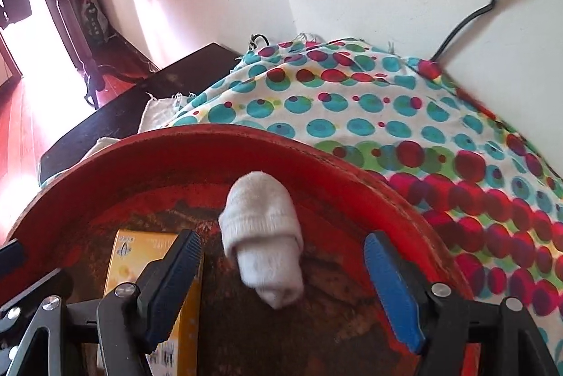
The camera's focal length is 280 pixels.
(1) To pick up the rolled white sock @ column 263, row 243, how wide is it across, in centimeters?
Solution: approximately 4.2 centimeters
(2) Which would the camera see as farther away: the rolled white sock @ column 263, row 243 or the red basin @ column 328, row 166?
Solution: the red basin
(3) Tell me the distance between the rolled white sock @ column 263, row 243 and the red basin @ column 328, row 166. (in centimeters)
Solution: approximately 6.0 centimeters
